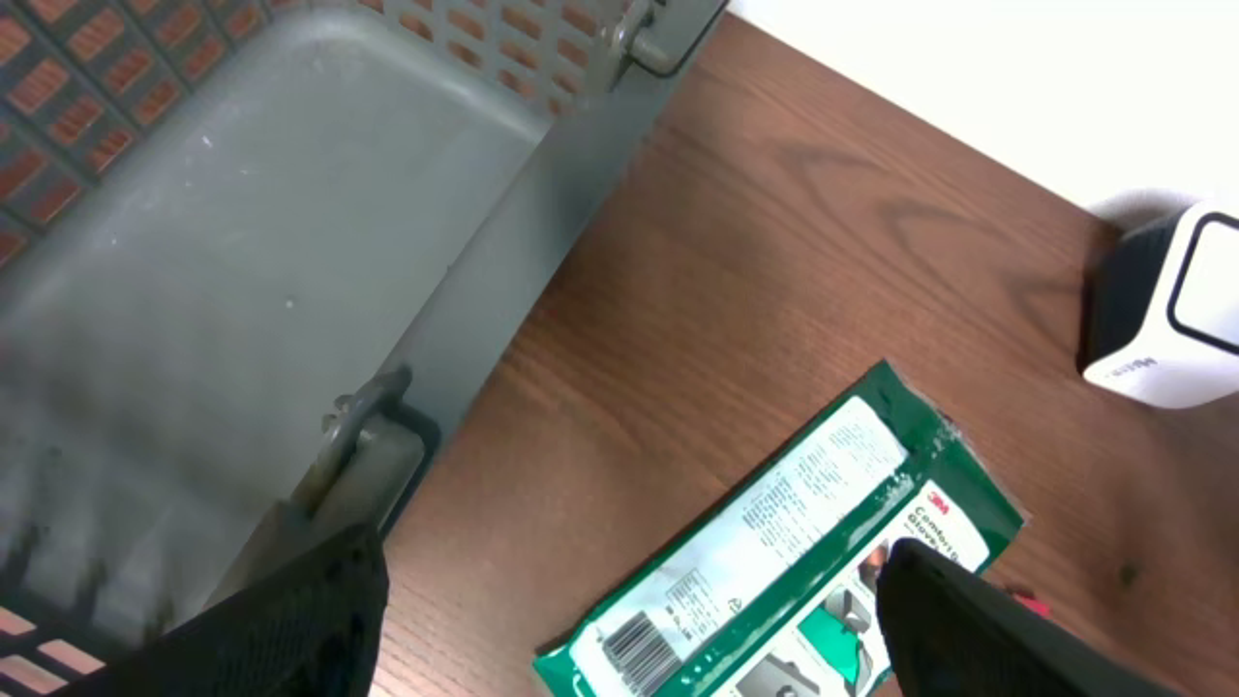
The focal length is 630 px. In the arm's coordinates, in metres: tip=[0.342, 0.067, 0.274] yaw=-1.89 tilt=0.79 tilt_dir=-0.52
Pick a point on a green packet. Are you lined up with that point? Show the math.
Green packet: pixel (742, 618)
Going straight down, the gripper lands at: (523, 557)
Gap right in the picture: about 0.124 m
Gap up in the picture: about -0.033 m
Picture right, in the arm's axes = (cos(yaw), sin(yaw)) = (cos(-1.89), sin(-1.89)) = (-0.314, -0.949)
Picture up, in the arm's axes = (-sin(yaw), cos(yaw)) = (0.949, -0.314)
Move = gap right * picture right + gap up * picture up = 0.124 * (-0.314, -0.949) + (-0.033) * (0.949, -0.314) = (-0.070, -0.107) m
New position = tip + move = (0.342, 0.067) + (-0.070, -0.107) = (0.272, -0.040) m
Length of the move = sqrt((-0.070)^2 + (-0.107)^2) = 0.128 m
Lined up (within 0.02 m)? 0.128 >= 0.02, so no
